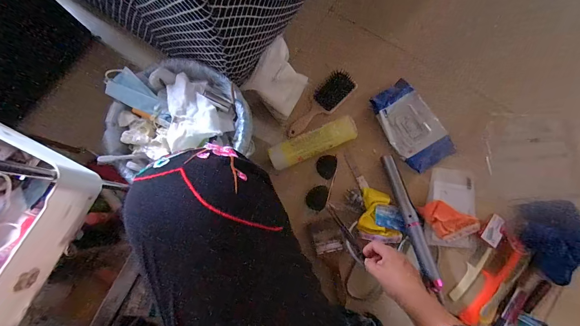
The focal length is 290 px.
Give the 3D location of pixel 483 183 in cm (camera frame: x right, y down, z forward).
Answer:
(45.3, 4.8, 66.7)

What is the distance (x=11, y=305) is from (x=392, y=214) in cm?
63.6

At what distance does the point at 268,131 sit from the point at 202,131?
0.228 m

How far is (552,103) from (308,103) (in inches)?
23.41

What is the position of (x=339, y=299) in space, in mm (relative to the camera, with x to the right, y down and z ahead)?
(106, 295, 615)

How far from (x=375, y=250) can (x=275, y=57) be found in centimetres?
44.5

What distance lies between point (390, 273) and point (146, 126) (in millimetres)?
502

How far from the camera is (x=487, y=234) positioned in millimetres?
621

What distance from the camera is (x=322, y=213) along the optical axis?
650 millimetres

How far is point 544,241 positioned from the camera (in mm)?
597

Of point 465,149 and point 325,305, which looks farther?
point 465,149

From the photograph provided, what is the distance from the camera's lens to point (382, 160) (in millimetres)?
660

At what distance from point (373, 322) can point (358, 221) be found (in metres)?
0.207

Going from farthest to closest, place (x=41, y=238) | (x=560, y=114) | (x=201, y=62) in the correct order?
(x=560, y=114), (x=201, y=62), (x=41, y=238)

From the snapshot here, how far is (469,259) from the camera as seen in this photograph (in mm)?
630

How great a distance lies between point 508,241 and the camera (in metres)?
0.625

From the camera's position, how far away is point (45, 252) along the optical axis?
13.90 inches

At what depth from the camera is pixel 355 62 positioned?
0.754 m

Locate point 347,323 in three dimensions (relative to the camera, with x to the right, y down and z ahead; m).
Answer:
(0.120, 0.335, 0.596)

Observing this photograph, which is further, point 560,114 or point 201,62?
point 560,114

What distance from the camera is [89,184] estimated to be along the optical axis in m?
0.375

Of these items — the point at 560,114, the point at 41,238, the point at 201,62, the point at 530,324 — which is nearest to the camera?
the point at 41,238

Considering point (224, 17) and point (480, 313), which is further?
point (480, 313)
